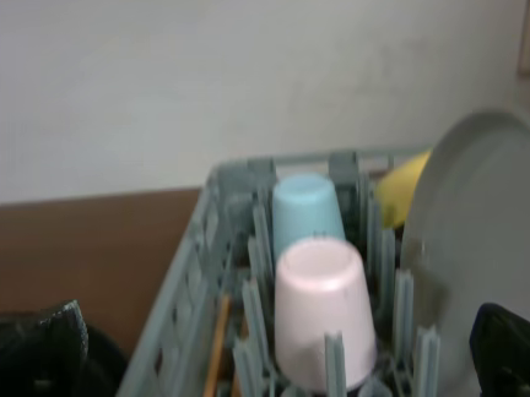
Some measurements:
Should the end effector go left or right so it's aligned with the light-blue cup? right
